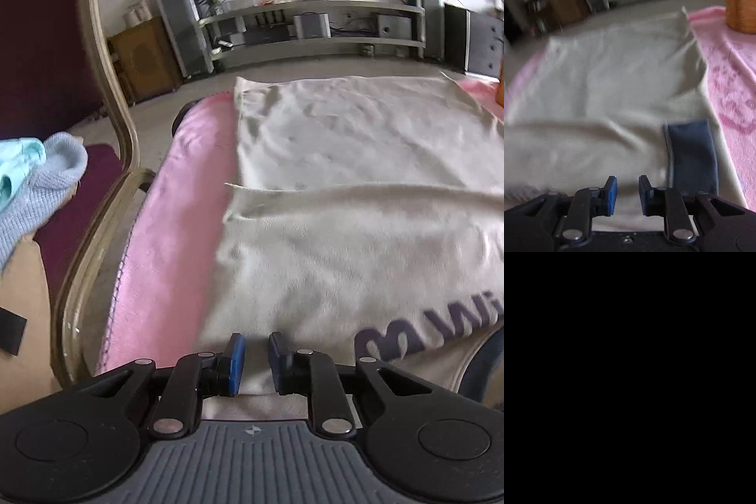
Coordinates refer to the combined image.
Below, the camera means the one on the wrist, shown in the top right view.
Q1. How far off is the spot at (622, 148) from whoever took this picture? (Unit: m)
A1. The camera is 0.199 meters from the spot at (622, 148).

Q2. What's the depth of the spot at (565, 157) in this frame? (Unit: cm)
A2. Around 21.5 centimeters.

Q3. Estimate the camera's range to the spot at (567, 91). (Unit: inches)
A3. It's roughly 12.5 inches from the lens.

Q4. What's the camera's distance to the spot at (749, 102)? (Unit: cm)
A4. 19.7 centimeters from the camera.

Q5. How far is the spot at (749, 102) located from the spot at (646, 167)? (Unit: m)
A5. It comes to 0.151 meters.

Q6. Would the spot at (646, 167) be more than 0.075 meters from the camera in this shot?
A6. yes

